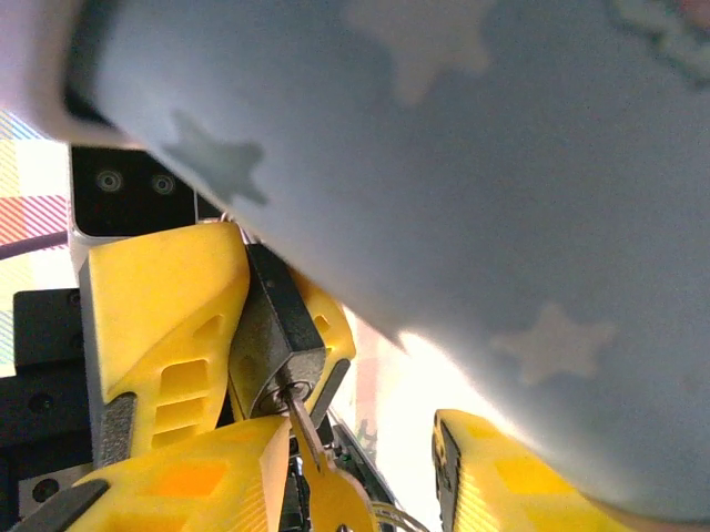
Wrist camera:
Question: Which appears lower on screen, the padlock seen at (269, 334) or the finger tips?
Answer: the finger tips

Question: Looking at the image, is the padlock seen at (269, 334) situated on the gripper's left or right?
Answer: left

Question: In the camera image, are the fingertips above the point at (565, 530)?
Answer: yes

